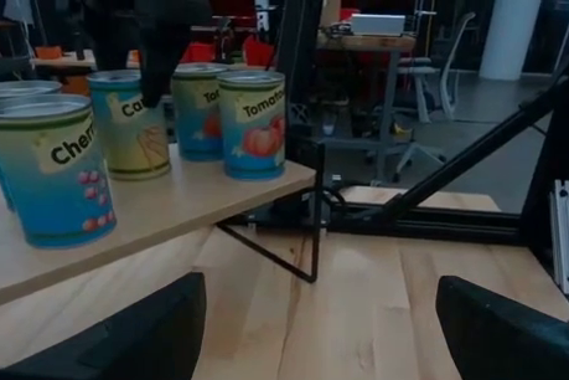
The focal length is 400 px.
The blue cherries-label can seen at 45,138 — how long is it?
Answer:
112mm
